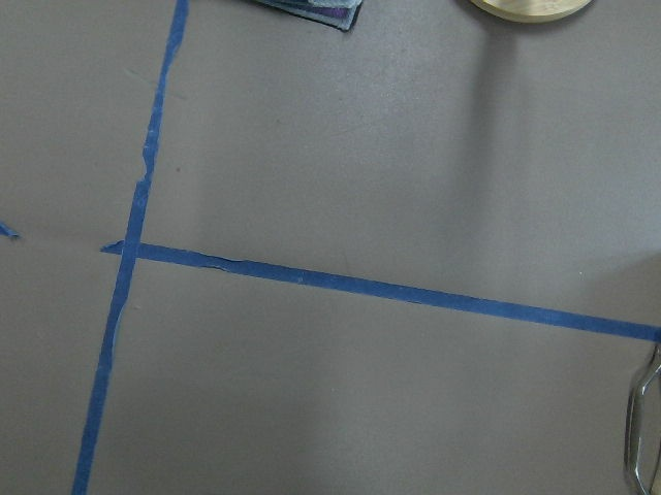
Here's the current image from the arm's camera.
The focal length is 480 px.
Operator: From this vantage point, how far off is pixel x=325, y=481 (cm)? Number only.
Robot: 30.3
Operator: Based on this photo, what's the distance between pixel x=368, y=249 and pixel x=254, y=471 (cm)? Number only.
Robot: 16.0
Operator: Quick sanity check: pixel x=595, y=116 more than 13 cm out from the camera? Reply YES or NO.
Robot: YES
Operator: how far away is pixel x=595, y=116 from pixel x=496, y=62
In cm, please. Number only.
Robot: 7.7
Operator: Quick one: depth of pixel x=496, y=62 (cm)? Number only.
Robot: 33.0
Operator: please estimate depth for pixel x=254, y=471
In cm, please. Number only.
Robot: 30.3
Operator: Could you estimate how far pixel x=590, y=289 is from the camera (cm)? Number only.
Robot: 31.7
